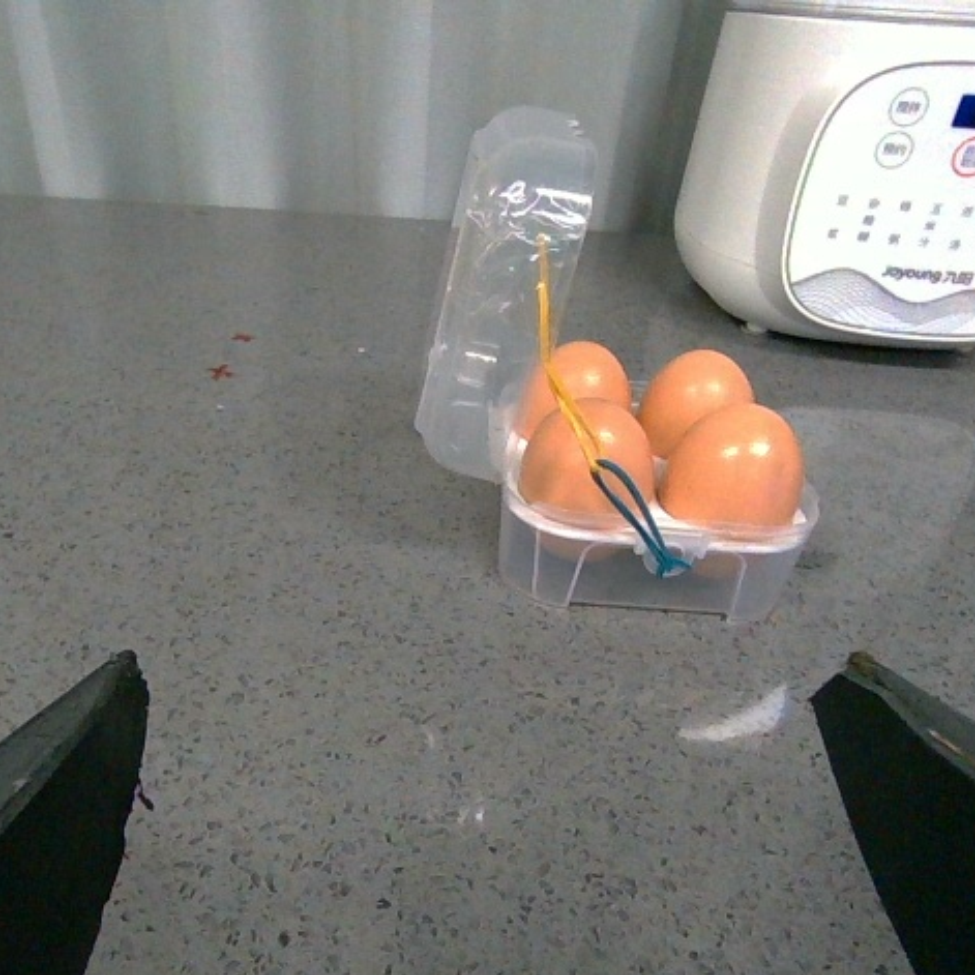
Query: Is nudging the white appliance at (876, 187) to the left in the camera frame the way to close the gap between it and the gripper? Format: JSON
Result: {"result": "yes"}
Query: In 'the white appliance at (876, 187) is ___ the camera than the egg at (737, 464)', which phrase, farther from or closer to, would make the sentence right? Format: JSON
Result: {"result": "farther from"}
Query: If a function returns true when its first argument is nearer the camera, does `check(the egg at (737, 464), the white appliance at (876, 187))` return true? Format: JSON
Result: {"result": "yes"}
